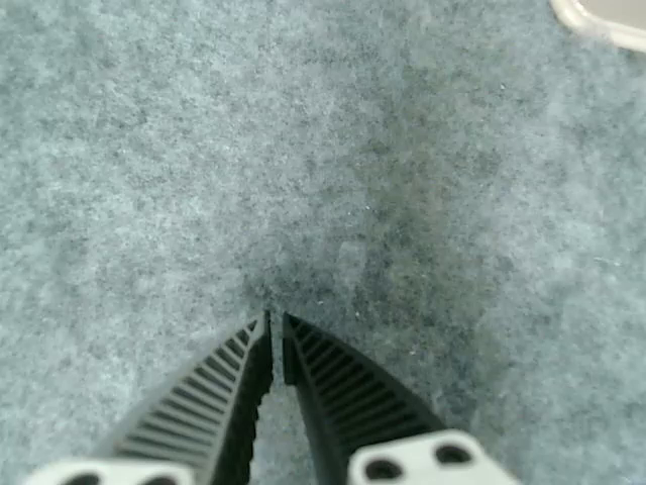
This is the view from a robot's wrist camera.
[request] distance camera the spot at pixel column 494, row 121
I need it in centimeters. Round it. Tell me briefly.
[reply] The spot at pixel column 494, row 121 lies at roughly 16 centimeters from the camera.
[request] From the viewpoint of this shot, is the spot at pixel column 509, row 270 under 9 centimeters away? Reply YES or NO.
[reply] NO
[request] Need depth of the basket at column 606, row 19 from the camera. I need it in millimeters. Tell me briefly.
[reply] Looking through the camera, the basket at column 606, row 19 is about 159 millimeters away.
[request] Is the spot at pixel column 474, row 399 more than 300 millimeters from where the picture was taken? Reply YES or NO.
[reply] NO
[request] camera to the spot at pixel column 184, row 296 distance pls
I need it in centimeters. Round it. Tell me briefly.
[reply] In camera coordinates, the spot at pixel column 184, row 296 has a depth of 16 centimeters.
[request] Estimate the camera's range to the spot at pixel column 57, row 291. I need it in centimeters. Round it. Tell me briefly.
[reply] The camera is separated from the spot at pixel column 57, row 291 by 16 centimeters.
